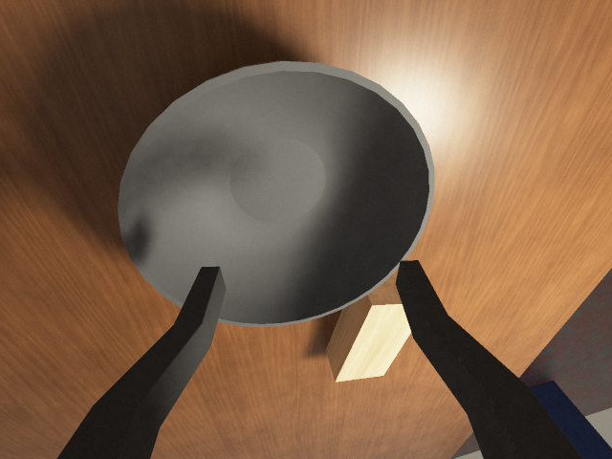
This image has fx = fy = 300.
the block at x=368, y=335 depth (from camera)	258 mm
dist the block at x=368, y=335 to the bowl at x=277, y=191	150 mm
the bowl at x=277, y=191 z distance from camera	190 mm
